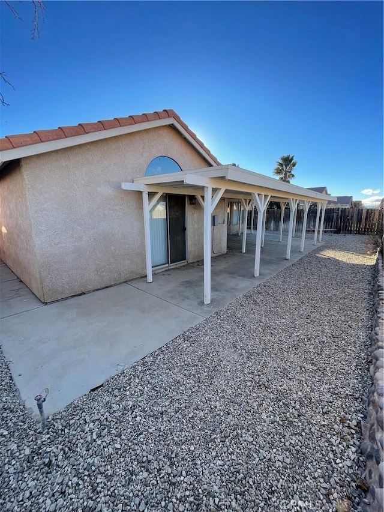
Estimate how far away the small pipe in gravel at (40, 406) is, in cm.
207.9
